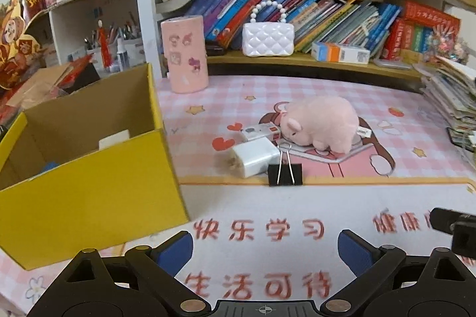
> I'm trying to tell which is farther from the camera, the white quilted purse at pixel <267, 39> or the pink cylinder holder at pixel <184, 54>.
The white quilted purse.
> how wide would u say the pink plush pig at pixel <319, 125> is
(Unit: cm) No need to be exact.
~7 cm.
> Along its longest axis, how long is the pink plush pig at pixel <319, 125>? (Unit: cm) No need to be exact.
~10 cm.
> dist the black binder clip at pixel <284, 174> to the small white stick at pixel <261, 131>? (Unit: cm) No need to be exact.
~9 cm.
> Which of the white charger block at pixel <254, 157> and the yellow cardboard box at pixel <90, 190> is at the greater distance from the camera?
The white charger block.
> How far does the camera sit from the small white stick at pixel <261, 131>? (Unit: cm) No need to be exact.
~35 cm.
